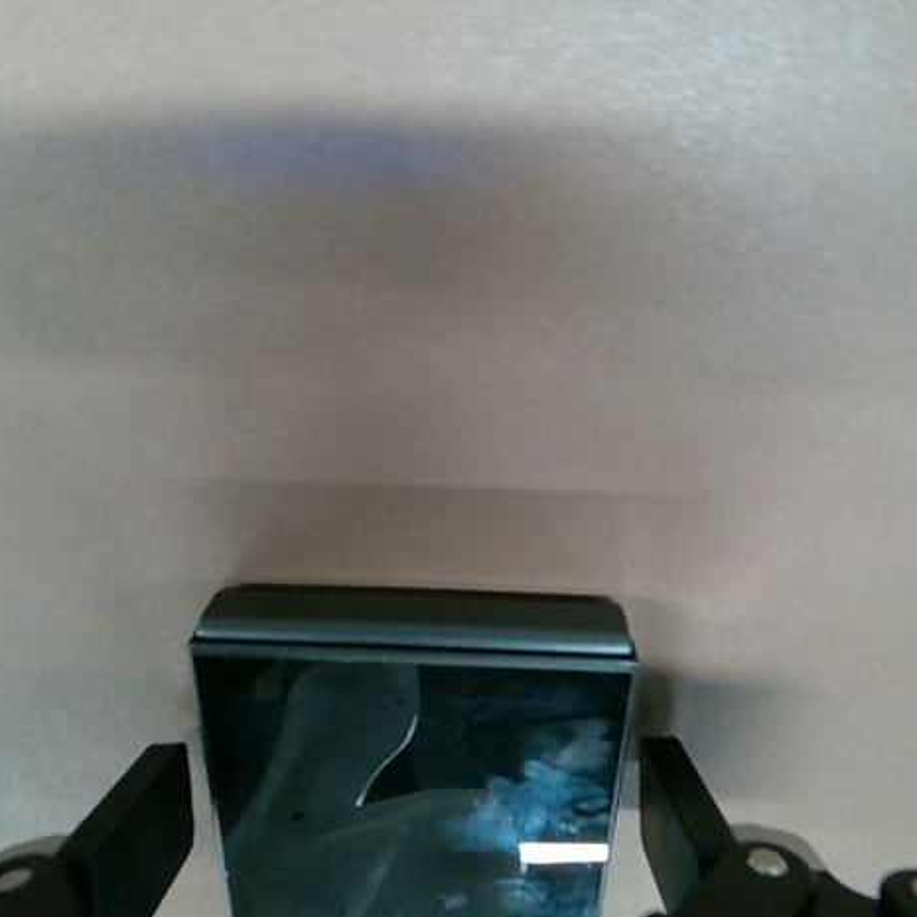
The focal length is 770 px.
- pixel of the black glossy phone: (x=415, y=789)
